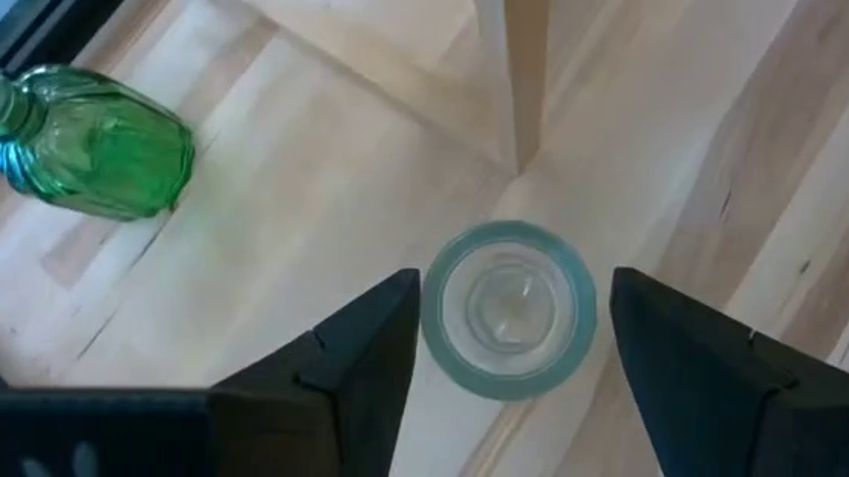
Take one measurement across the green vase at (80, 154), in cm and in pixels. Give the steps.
Physical size ≈ 6.1 cm
Edges: (69, 207), (97, 74)
Size in pixels = sqrt((97 - 69)^2 + (207 - 74)^2) = 136 px
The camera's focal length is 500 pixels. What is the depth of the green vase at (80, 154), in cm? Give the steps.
Distance from the camera = focal length * physical size / size in pixels = 500 * 6.1 / 136 = 22.4 cm
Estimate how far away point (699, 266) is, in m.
0.221
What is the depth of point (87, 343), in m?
0.243
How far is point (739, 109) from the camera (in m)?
0.234
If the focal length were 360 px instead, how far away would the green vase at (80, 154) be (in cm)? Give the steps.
Distance from the camera = focal length * physical size / size in pixels = 360 * 6.1 / 136 = 16.1 cm
